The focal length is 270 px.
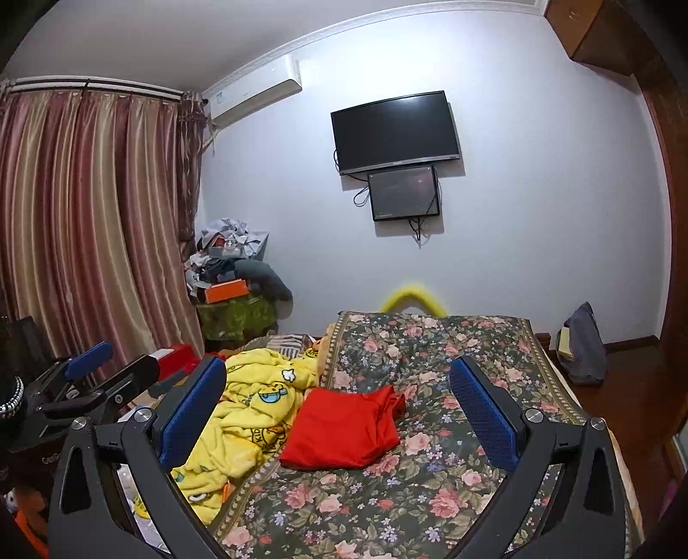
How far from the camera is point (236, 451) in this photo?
455mm

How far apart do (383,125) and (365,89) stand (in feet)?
1.113

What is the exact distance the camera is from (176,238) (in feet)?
5.695

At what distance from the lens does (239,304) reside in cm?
162.7

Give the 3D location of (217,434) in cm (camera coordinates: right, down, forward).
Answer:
(-27.3, 34.4, 48.8)

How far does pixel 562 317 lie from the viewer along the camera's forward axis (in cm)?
119.5

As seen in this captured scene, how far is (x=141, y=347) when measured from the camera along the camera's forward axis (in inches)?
53.93

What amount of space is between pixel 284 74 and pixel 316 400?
194.8 cm

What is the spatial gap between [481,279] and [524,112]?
43.03 inches

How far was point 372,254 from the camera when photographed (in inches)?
63.97

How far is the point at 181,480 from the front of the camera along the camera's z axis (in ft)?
1.212

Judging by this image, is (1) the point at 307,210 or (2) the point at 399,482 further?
(1) the point at 307,210

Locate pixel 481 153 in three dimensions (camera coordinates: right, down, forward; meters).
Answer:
(0.828, -0.747, 1.209)

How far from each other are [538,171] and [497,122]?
0.368 metres

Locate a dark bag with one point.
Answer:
[581, 348]

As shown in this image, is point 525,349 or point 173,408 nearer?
point 173,408

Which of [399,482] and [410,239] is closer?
[399,482]

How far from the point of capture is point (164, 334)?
1568mm
